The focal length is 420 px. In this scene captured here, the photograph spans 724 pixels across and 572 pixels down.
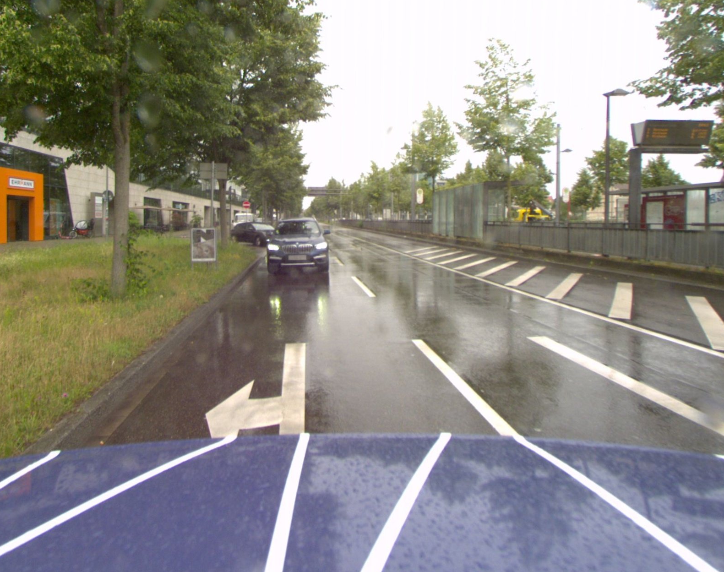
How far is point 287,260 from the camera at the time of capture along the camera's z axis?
1138 centimetres

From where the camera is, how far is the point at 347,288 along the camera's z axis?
1033 centimetres

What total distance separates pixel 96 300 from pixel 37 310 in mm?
852

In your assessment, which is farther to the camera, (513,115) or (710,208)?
(710,208)

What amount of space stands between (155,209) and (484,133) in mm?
36007

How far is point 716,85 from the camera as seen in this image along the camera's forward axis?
8669 mm

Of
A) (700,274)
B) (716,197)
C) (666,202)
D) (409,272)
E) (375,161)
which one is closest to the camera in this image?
(700,274)

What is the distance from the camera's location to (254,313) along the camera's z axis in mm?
7559

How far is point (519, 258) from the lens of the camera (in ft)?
50.8

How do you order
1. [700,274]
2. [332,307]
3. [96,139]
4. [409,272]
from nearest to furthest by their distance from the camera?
1. [96,139]
2. [332,307]
3. [700,274]
4. [409,272]

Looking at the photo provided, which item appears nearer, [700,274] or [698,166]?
[700,274]

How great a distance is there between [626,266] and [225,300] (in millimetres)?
9805

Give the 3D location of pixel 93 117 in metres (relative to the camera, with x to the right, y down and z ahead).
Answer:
(-4.19, -2.60, 5.68)

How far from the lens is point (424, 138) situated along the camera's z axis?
86.8 feet

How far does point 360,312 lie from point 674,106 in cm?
807

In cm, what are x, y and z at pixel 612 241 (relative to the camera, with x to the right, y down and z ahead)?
(643, -127, 1189)

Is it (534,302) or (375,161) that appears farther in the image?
(375,161)

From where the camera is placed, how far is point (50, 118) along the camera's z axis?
19.6ft

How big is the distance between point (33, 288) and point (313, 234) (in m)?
8.24

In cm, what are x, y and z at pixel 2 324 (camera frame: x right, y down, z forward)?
(-488, 55, 515)

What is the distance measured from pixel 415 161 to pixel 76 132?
2220 centimetres

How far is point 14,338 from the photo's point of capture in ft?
14.7

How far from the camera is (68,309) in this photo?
6048 millimetres
